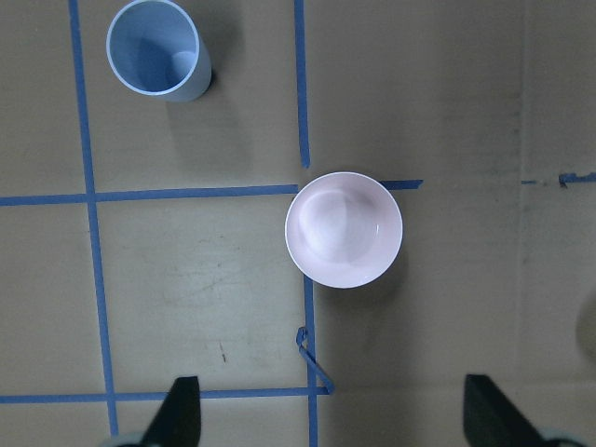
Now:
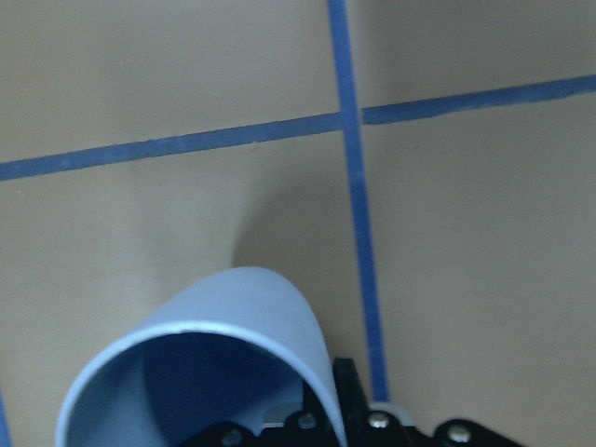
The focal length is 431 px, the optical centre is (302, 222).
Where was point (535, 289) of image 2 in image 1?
[390, 68]
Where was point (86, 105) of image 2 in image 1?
out of view
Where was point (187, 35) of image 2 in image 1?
out of view
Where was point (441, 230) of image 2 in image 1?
[342, 27]
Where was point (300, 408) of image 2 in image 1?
on the gripper
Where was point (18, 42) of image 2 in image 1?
out of view
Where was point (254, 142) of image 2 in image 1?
out of view
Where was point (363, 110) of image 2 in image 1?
out of view
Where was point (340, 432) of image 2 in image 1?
on the gripper
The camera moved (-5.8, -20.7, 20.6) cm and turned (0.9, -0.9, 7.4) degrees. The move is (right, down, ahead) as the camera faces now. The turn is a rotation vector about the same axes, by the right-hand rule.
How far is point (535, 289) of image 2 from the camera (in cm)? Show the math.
Same point in image 1: (390, 68)
Lens distortion: small
Corrected for the turn = (390, 68) rotated by (-0.9, 0.9, -7.4) degrees = (376, 65)
Parallax in y = 65 − 289 = -224 px
Pixels from centre = 65 − 222 = -157 px
Depth = (focal length × move down − pixels from centre × move ahead) / parallax = (431 × (-20.7) − (-157) × 20.6) / (-224) = (-8921.7 − (-3234.2)) / (-224) = -5687.5 / (-224) = 25.4 cm
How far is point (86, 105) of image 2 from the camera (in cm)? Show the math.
Same point in image 1: out of view, so can't triangulate
Estimated depth ≈ 24.4 cm
